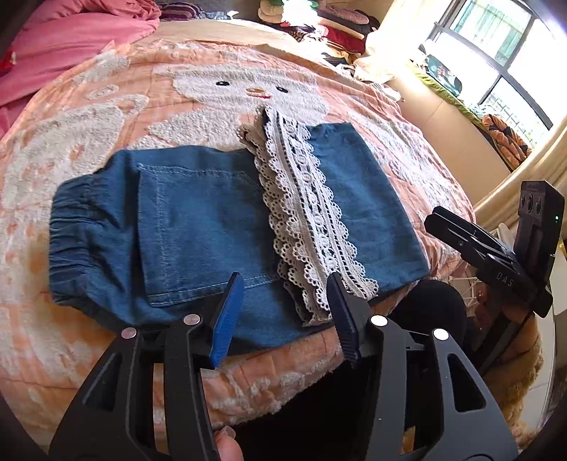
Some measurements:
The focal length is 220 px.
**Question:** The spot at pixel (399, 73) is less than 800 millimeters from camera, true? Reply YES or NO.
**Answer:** NO

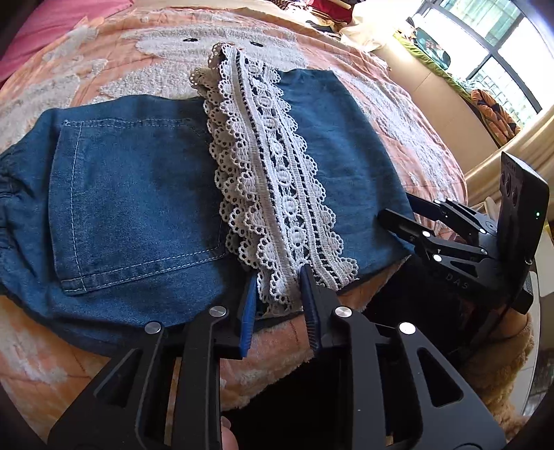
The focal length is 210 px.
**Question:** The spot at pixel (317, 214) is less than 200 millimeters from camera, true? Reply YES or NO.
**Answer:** YES

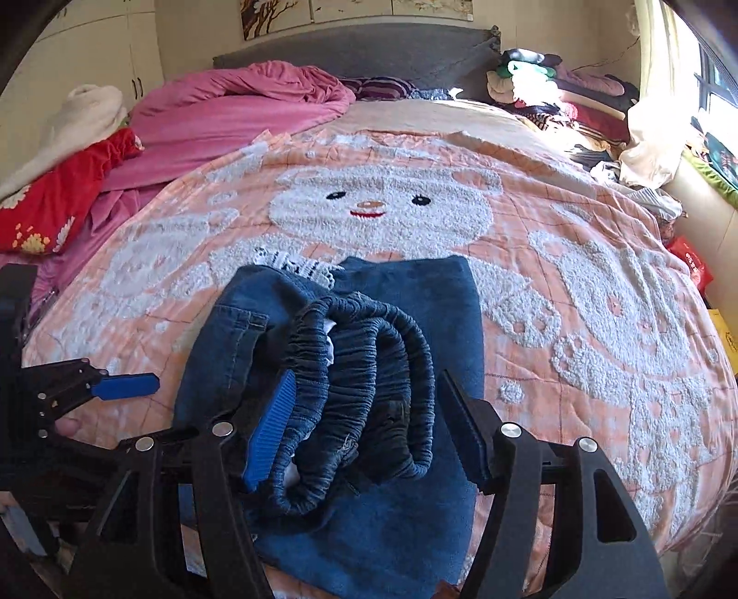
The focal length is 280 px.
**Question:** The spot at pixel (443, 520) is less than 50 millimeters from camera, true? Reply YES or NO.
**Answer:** NO

